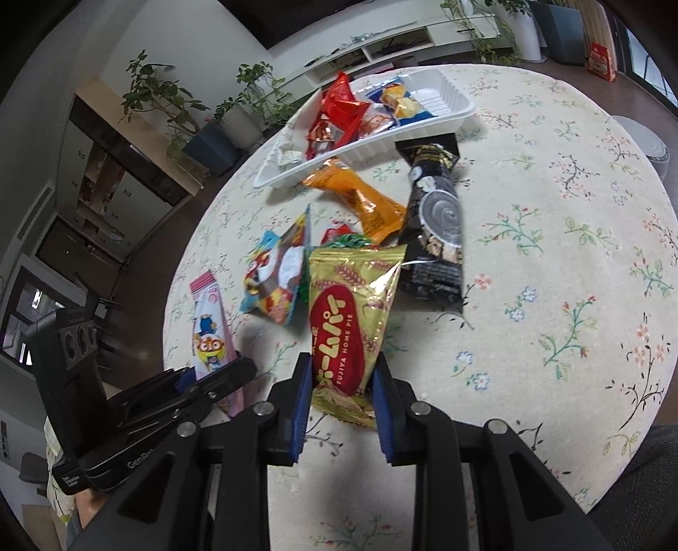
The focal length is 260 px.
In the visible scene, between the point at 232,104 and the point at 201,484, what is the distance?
2.430 metres

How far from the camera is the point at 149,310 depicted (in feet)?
6.040

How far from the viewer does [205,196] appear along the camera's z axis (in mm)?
2220

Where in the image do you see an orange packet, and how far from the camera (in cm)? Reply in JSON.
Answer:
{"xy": [360, 198], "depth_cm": 19.1}

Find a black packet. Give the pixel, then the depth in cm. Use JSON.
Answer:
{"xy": [436, 229], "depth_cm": 14.1}

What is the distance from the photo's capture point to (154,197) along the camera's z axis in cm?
256.3

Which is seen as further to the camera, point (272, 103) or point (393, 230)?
point (272, 103)

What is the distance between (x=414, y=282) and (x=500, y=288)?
53 millimetres

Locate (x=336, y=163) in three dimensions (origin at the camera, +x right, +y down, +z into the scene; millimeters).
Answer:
(-4, -127, 232)

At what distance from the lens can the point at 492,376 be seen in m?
0.112

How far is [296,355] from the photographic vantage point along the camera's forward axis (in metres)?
0.179

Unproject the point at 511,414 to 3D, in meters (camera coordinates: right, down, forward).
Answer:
(0.083, 0.059, 0.097)

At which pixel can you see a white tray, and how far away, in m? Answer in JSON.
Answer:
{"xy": [448, 116], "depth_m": 0.181}

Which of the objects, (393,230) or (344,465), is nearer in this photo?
(344,465)

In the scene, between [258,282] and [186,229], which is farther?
[186,229]

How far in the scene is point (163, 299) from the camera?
1.729 m

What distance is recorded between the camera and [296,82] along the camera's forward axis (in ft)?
4.877

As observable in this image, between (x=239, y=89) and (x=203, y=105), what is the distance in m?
0.359

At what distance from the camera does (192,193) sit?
98.95 inches

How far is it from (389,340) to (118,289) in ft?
15.637

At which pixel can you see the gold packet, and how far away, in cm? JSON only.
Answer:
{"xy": [348, 321], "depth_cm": 10.5}
